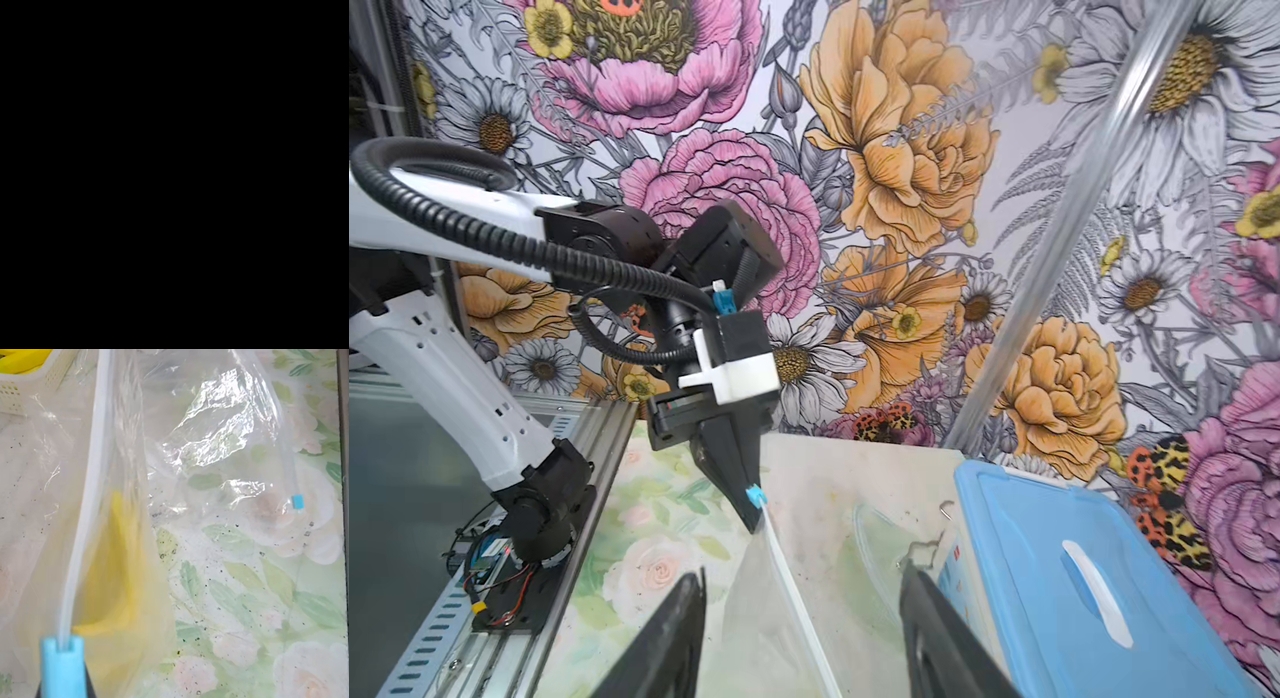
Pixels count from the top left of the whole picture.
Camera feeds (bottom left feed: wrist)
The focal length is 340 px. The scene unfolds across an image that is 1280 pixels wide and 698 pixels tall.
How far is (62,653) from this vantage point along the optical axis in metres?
0.079

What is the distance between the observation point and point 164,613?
0.385 m

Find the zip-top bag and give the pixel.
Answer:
(123, 529)

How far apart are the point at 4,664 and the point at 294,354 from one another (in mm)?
649

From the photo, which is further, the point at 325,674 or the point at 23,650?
the point at 325,674

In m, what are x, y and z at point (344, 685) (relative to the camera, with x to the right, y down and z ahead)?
(0.141, 0.134, 0.386)

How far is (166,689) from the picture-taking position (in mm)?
356

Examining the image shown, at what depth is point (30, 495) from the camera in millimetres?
451

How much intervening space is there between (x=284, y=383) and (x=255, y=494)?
237 millimetres

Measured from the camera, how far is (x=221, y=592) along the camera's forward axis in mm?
415

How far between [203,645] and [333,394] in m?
0.431

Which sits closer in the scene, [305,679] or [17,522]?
[305,679]

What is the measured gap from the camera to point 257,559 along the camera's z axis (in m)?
0.443

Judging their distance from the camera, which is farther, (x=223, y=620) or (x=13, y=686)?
(x=223, y=620)

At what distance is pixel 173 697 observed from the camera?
35.4cm

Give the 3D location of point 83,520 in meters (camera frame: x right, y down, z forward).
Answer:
(-0.020, -0.001, 0.073)

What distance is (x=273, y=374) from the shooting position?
628 mm

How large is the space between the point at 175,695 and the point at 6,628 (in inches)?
7.25
